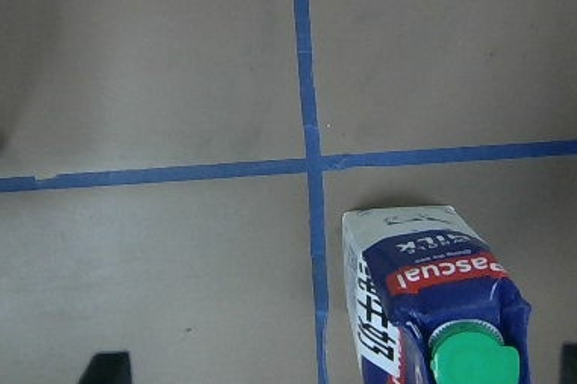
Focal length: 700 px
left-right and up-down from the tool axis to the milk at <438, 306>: 2.0 inches to the right, 1.6 inches down
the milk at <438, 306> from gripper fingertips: 6.0 inches
